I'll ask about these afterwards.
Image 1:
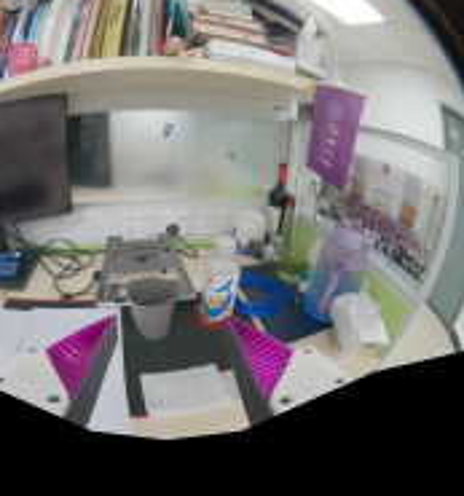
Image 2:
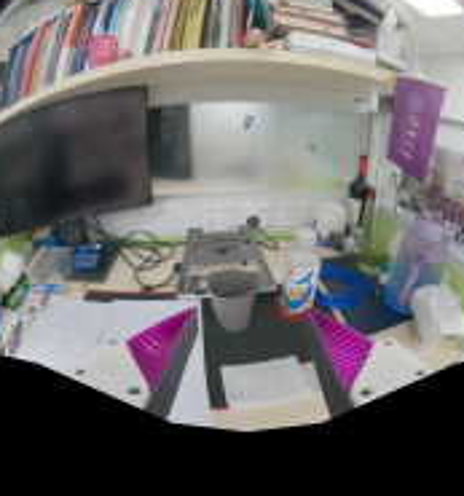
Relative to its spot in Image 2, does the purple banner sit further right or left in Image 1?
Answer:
left
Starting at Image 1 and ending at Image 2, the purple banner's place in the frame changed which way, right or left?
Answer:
right
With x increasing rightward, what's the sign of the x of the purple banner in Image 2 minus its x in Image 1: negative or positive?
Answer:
positive
